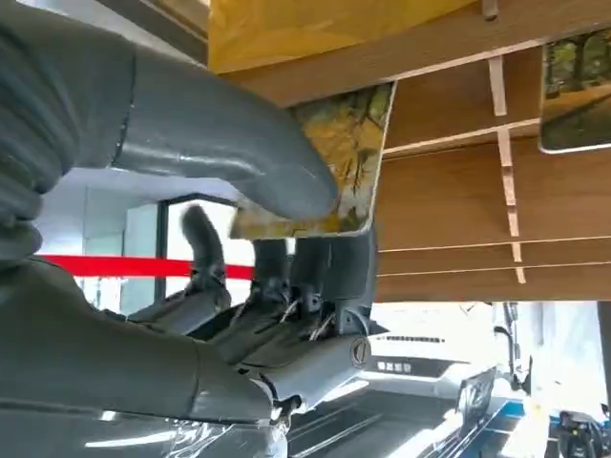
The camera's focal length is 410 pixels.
Input: Find the real distance, not the image one, between the point at (551, 436) and the point at (177, 245). Report lengths in centimeters.
Output: ~298cm.
Input: What's the distance from my viewpoint to the point at (177, 245) (centimeters)?
Output: ~361cm.
Input: Please report the distance between the lens and the point at (567, 282). Report lengths in centimeters.
Output: ~22cm.
Input: Does the point at (513, 373) fall at a range of less than 100cm from the camera? Answer yes or no.
Output: No.
Input: Say the depth of the point at (551, 436). Report lengths in centimeters.
Output: ~184cm.
Input: How far is the point at (513, 373) to the point at (567, 282) (centimeters)?
Output: ~211cm.
